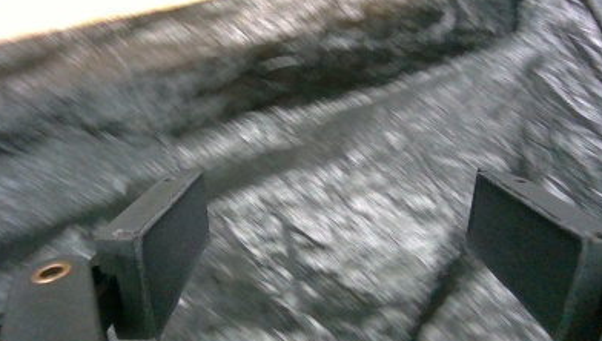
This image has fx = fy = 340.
- Check whether the surface at (85, 169) lies at a greater depth than the surface at (260, 48).
- no
- Checking: how far is the surface at (533, 74) from my camera right now?
- 19.2 cm
- Give an estimate of the distance between the surface at (228, 172) and the surface at (212, 212).
- 2.2 cm
- does the surface at (243, 320) exceed 6 cm in distance from the camera
- yes
- What depth does the camera see the surface at (212, 212) at?
- 16.6 cm
